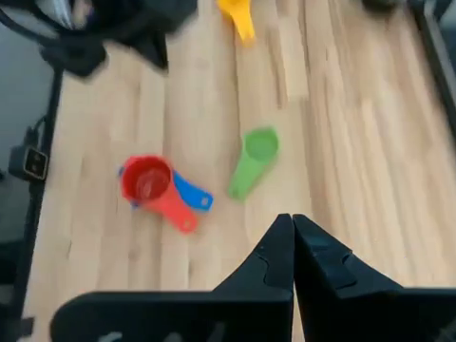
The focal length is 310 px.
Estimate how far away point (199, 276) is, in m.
0.47
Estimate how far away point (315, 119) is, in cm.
57.6
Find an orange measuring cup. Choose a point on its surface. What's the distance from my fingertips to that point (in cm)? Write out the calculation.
Where the fingertips would meet: at (294, 225), depth ≈ 10.9 cm
Orange measuring cup: at (149, 190), depth ≈ 49.1 cm
Ahead = object depth − fingertip depth = 49.1 − 10.9 = 38.2 cm
Right of the fingertips ≈ -19.3 cm
Down from the fingertips ≈ 1.0 cm
Straight-line distance = √(ahead² + right² + down²) = √(38.2² + (-19.3)² + 1.0²) = 42.8 cm
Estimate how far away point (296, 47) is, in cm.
63.3
